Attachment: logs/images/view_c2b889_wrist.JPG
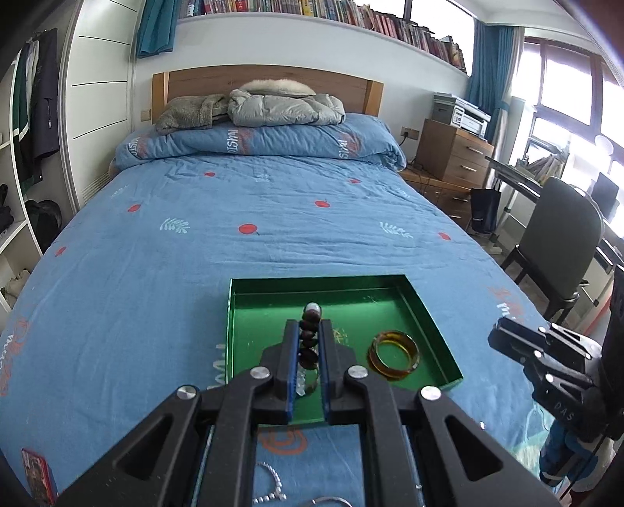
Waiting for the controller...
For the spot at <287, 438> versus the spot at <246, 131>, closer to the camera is the spot at <287, 438>.
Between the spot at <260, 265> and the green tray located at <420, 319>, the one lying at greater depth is the spot at <260, 265>.
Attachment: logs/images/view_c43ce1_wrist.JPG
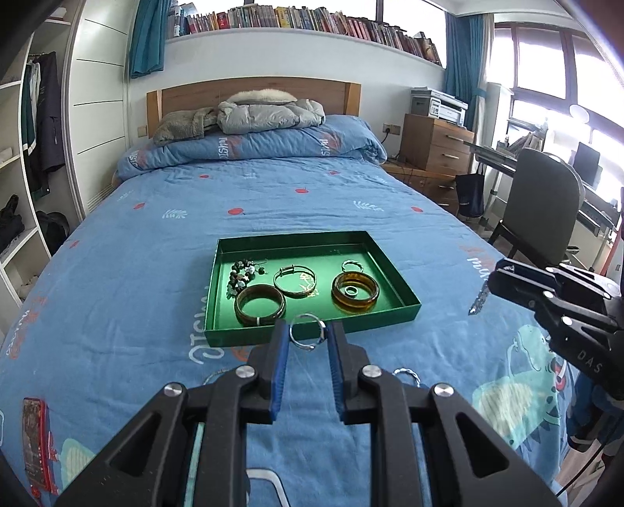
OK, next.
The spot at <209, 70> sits 115.4 cm from the camera.
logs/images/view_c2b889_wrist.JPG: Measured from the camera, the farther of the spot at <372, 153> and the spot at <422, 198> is the spot at <372, 153>.
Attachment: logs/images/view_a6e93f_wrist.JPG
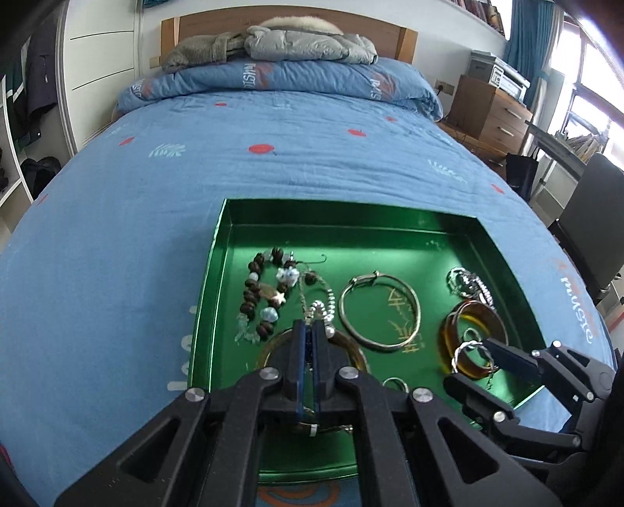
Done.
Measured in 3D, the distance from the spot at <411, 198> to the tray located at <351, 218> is 14.2 cm.
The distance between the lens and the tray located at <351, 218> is 23.9 cm.
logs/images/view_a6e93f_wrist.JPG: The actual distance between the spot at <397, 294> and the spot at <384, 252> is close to 5.1 cm.
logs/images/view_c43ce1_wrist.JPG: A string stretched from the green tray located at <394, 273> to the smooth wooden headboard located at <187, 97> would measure 172.8 cm.
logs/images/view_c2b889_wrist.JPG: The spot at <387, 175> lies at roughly 108.8 cm from the camera.
